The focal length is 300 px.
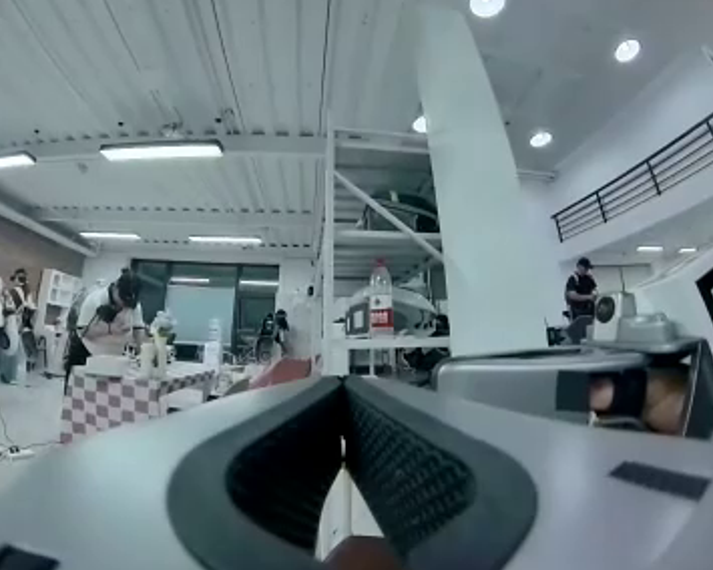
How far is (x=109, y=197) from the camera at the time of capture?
365.6 cm

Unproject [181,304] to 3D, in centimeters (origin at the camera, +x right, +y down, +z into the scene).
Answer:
(-322.0, 43.9, 516.8)

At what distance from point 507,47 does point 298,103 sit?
4.097 m

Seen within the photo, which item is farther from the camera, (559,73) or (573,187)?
(573,187)

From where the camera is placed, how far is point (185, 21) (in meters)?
1.329

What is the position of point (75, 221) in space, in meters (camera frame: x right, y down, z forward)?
(-4.811, -0.894, 3.917)

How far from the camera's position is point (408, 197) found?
135.4 centimetres

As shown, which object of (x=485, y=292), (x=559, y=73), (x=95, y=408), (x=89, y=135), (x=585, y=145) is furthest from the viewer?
(x=585, y=145)

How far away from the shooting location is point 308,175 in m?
3.493

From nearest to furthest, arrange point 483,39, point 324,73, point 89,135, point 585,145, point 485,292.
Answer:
point 485,292 < point 324,73 < point 89,135 < point 483,39 < point 585,145

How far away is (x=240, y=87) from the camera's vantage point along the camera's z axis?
200.2 centimetres

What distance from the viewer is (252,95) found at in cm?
210.6

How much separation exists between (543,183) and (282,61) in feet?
27.008

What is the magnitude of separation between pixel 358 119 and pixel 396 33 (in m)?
0.955

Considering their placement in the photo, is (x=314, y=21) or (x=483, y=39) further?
(x=483, y=39)

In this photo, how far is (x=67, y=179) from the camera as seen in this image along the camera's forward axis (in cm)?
300.6

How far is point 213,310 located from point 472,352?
16.998 ft

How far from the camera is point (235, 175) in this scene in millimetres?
3378

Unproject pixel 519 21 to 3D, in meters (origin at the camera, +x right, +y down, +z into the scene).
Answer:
(2.592, -3.875, 3.251)

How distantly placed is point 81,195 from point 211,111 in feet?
10.637

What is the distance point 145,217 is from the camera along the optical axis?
4.190 m

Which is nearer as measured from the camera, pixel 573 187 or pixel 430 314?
pixel 430 314

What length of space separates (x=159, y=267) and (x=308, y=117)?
4.537 metres
